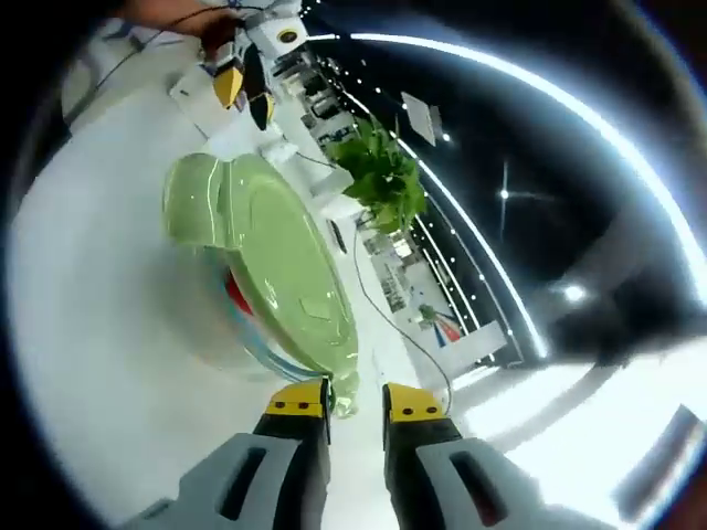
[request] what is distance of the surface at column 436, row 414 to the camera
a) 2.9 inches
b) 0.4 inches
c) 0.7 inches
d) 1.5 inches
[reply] a
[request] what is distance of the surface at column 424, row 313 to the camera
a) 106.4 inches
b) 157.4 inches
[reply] b
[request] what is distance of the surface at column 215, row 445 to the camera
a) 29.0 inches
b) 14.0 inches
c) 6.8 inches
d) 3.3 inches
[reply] d
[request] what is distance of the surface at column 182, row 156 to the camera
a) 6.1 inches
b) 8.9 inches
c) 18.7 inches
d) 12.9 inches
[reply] a
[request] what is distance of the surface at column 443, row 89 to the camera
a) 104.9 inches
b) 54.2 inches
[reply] a
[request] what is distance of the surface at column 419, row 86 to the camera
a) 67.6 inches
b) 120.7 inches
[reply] b
